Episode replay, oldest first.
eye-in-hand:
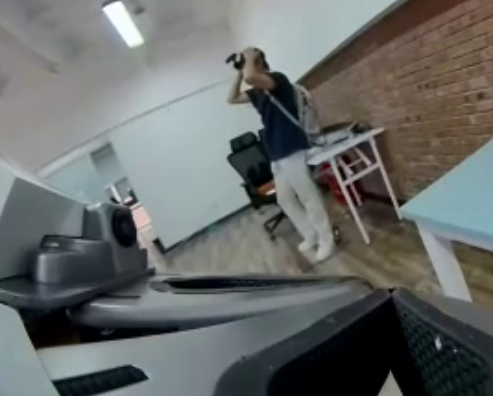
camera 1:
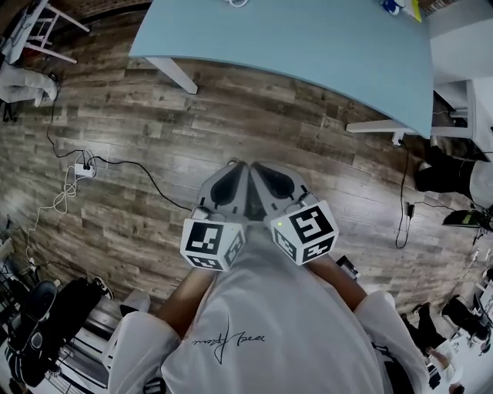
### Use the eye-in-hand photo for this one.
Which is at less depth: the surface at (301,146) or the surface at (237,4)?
The surface at (301,146).

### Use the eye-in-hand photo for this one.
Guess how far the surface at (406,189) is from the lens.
Around 1.86m.

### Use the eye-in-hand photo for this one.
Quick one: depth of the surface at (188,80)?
Around 4.53m.

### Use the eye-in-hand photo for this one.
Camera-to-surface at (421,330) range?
Around 0.08m.

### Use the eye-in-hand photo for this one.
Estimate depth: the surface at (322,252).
Around 2.11m.

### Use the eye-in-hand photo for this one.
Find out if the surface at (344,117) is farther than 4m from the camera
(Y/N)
N.

